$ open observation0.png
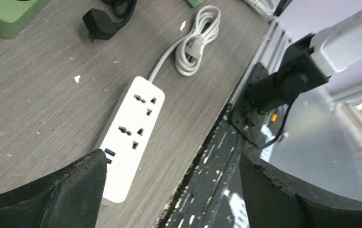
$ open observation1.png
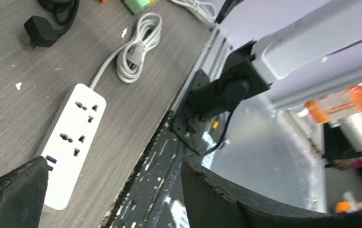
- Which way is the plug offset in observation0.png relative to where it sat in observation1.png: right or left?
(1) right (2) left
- 1
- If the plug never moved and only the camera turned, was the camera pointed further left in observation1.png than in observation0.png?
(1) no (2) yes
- 1
